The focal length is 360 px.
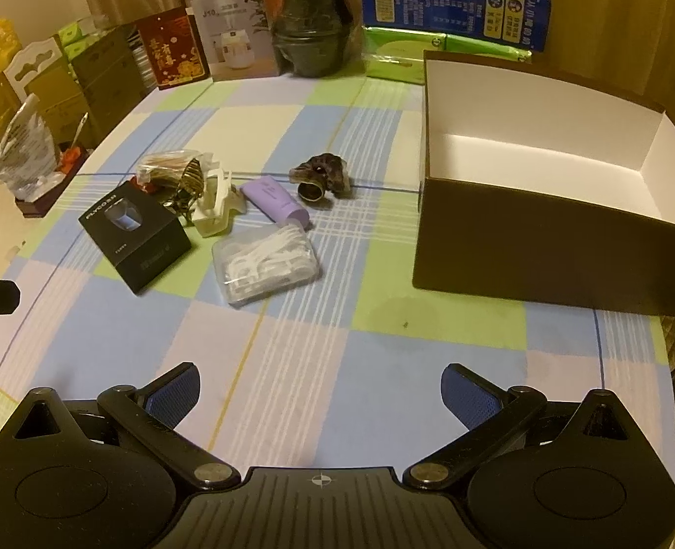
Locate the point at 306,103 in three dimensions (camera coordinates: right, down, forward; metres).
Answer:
(-0.044, -0.256, 0.511)

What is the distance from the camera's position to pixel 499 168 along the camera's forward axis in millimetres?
394

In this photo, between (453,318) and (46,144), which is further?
(46,144)

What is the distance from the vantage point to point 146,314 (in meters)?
0.31

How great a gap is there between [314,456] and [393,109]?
0.45 m

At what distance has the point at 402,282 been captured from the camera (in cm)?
31.4

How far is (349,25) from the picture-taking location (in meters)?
0.50

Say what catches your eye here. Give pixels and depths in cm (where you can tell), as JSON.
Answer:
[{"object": "braided cord", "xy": [192, 180]}, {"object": "dark hair scrunchie", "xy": [322, 177], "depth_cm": 36.6}, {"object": "purple tube", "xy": [276, 199], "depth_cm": 35.2}, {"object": "black shaver box", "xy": [137, 237], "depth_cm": 30.9}]

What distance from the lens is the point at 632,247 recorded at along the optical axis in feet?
0.69

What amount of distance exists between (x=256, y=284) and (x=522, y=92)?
0.37 m

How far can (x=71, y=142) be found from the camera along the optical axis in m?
0.99

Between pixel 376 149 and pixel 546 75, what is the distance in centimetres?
23.2

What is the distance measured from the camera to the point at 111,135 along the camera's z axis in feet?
1.75

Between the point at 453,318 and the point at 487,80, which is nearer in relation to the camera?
the point at 453,318

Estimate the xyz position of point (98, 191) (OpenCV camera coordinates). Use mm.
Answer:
(-343, -122, 443)

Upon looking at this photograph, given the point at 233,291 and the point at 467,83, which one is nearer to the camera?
the point at 233,291

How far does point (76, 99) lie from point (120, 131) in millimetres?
709

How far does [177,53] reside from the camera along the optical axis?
1.799 feet
